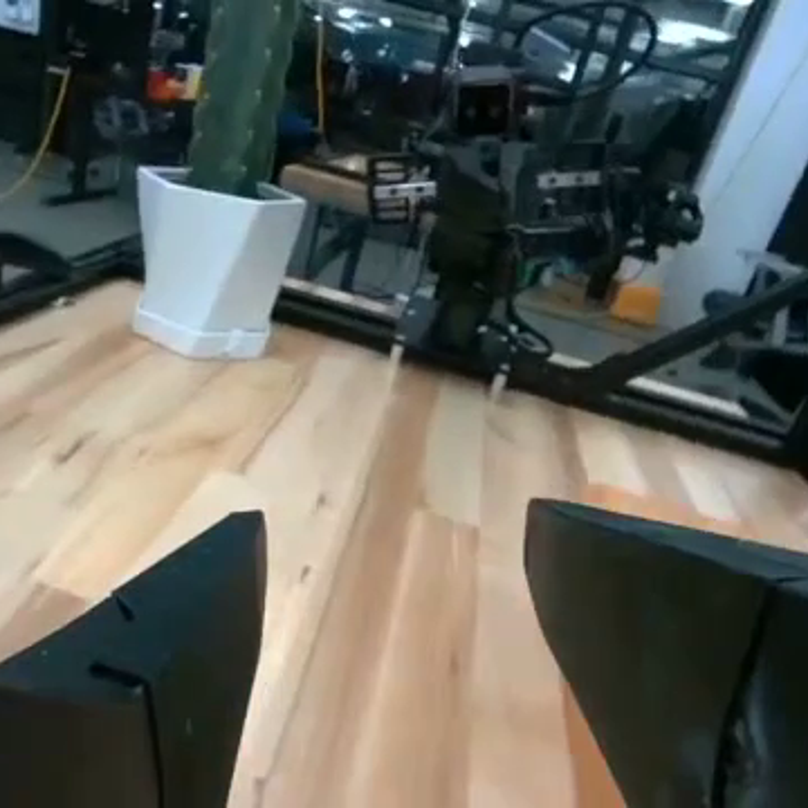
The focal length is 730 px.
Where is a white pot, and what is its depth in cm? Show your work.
Pixel: (221, 236)
Opposite edges: (189, 356), (220, 193)
Size in pixels = √((220 - 189)² + (356 - 193)²) = 166 px
Physical size ≈ 14.4 cm
Distance = focal length × physical size / size in pixels = 730 × 14.4 / 166 = 63.3 cm
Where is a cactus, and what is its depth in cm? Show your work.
Pixel: (225, 133)
Opposite edges: (200, 86), (282, 100)
Size in pixels = √((282 - 200)² + (100 - 86)²) = 83 px
Physical size ≈ 6.6 cm
Distance = focal length × physical size / size in pixels = 730 × 6.6 / 83 = 58.0 cm
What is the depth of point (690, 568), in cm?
7.2
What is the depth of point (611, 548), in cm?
8.2
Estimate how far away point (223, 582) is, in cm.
8.5
